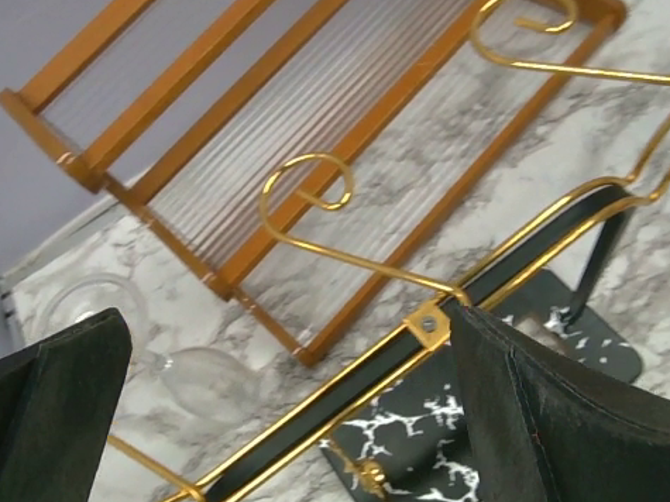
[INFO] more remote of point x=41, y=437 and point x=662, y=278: point x=662, y=278
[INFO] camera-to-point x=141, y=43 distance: 368 mm
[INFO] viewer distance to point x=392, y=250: 570 mm
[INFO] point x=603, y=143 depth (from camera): 558 mm
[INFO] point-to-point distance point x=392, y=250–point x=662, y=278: 244 mm
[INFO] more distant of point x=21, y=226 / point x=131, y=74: point x=21, y=226
